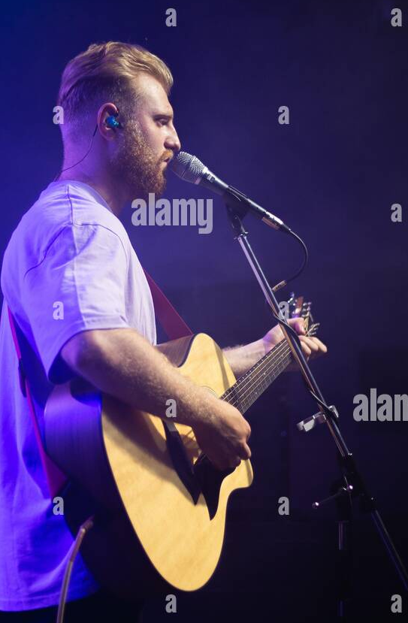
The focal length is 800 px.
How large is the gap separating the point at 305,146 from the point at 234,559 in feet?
6.16

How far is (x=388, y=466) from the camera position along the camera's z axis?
145 inches

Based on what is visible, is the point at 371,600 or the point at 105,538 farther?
the point at 371,600

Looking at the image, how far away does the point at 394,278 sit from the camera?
3815mm

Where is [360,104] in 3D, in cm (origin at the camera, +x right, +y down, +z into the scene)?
(75, -99, 381)

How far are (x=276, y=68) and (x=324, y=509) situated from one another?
2005 millimetres

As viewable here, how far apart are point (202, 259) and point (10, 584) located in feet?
6.94

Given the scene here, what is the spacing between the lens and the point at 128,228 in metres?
3.66

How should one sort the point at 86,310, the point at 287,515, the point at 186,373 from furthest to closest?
the point at 287,515, the point at 186,373, the point at 86,310

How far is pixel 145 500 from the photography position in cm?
180

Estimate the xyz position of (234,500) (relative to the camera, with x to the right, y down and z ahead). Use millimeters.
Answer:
(119, 737, 3223)

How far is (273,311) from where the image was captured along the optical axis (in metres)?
2.40

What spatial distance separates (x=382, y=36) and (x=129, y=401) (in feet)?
8.92

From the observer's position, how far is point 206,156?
12.2 feet

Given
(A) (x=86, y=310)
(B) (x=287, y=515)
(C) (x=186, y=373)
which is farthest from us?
(B) (x=287, y=515)

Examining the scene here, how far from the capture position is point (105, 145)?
2.12 m

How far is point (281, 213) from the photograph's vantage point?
3.78 m

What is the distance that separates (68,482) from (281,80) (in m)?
2.55

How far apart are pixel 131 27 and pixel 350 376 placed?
1.90m

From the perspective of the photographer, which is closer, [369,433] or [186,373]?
[186,373]

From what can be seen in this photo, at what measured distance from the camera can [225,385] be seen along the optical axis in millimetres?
2315

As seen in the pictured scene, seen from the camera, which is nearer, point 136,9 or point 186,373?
point 186,373

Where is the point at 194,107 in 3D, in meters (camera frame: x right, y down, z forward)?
(-0.05, -0.96, 3.74)
